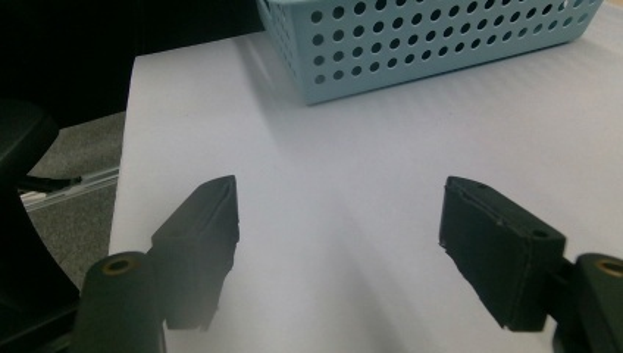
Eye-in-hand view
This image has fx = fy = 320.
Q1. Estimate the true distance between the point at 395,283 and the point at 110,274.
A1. about 13.3 centimetres

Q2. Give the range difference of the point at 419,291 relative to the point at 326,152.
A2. about -6.8 centimetres

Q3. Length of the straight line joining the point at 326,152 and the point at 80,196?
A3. about 127.7 centimetres

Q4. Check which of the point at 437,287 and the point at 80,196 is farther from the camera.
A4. the point at 80,196

